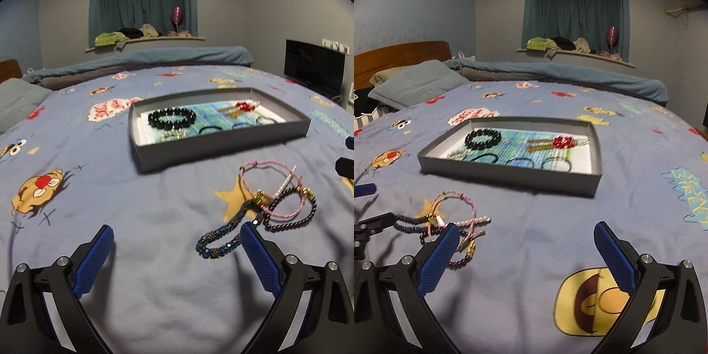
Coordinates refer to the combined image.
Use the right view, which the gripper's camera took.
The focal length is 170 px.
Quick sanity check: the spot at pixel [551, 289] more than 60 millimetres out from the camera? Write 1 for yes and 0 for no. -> 1
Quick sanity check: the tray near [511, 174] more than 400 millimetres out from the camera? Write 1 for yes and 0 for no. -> 0
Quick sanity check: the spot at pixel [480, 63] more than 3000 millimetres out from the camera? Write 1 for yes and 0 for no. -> 0
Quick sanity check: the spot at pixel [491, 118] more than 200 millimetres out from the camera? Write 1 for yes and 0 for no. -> 1
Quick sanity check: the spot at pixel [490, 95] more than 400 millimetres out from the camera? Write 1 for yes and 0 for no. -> 1
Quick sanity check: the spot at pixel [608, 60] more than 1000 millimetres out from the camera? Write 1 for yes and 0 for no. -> 1
